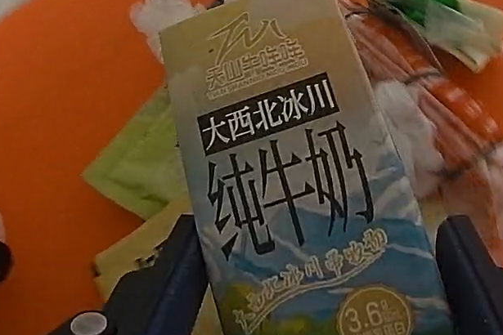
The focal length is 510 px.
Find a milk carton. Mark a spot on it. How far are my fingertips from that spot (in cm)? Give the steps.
Where the fingertips would meet: pixel (323, 234), depth ~ 12.9 cm
Milk carton: pixel (307, 203), depth ~ 10.0 cm
Ahead = object depth - fingertip depth = 10.0 - 12.9 = -2.9 cm
Right of the fingertips ~ -0.4 cm
Down from the fingertips ~ -1.5 cm
Total distance = sqrt(ahead**2 + right**2 + down**2) = sqrt((-2.9)**2 + (-0.4)**2 + (-1.5)**2) = 3.3 cm
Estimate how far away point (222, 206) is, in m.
0.10
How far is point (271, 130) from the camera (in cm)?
10.6
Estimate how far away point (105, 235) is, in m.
0.19
